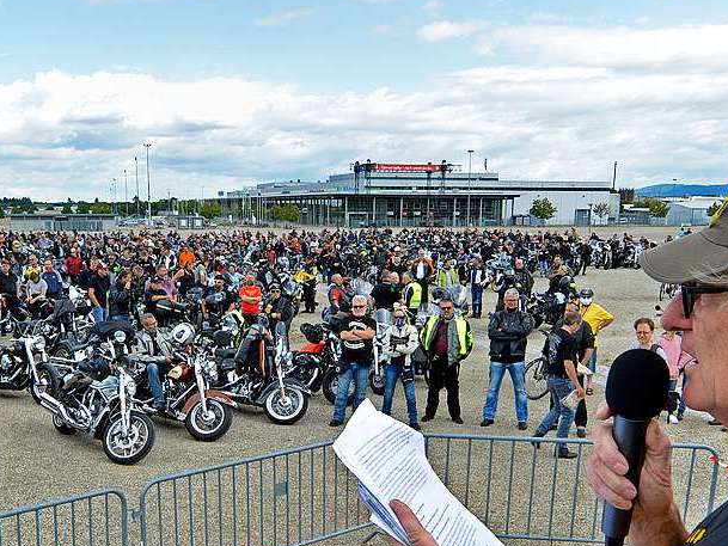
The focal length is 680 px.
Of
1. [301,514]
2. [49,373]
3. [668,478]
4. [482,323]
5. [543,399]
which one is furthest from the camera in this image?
[482,323]

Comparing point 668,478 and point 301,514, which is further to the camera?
point 301,514

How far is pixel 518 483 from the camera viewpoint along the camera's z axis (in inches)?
263

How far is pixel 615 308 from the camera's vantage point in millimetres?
19460

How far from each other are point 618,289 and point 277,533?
20.7m

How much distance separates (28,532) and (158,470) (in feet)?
5.29

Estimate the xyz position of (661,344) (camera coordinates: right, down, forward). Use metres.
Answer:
(4.04, 0.96, 9.65)

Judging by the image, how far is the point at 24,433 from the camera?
315 inches

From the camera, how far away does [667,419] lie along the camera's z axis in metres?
8.86

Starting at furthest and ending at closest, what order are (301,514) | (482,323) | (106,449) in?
(482,323) → (106,449) → (301,514)

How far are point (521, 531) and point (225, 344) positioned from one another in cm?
494

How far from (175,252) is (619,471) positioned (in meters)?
23.8

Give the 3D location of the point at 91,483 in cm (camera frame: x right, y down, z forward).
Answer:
(-263, 202, 649)

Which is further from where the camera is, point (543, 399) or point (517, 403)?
point (543, 399)

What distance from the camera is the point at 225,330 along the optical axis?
376 inches

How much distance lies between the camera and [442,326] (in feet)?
28.0

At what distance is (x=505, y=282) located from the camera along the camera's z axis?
1819 cm

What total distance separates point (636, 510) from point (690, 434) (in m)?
7.48

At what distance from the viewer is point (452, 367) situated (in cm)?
867

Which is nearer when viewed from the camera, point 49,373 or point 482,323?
point 49,373

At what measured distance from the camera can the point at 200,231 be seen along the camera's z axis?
197ft

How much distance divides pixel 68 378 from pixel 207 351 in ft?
5.56

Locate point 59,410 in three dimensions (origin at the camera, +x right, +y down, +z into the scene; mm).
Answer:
(-3522, 1582, 7701)
